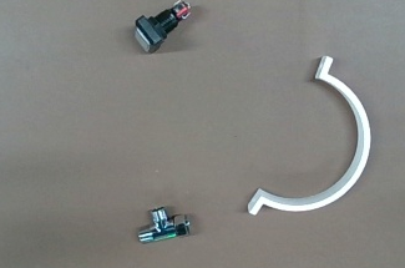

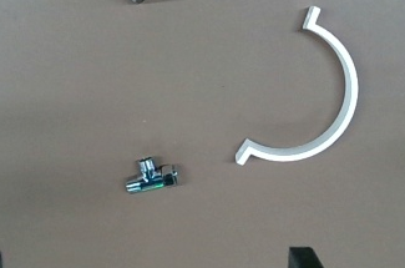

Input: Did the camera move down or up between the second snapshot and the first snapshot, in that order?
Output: up
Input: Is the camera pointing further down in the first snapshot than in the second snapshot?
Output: no
